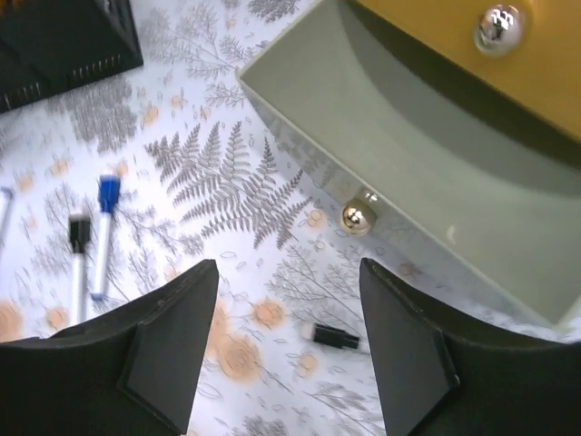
Q1. For the small chrome knob at (499, 29), what's the left/right correction for the gripper? Write numbers in words.
A1. right nine centimetres

Q2. Give the along-axis distance from the fingertip plane to the yellow drawer at (537, 74). Write numbers in words.
A2. eight centimetres

Q3. Which direction, left or right, aligns the end effector with the yellow drawer at (537, 74)?
A3. right

Q4. What is the remaining forward travel for the fingers to reach the small chrome knob at (499, 29)? Write numbers in words.
A4. eight centimetres

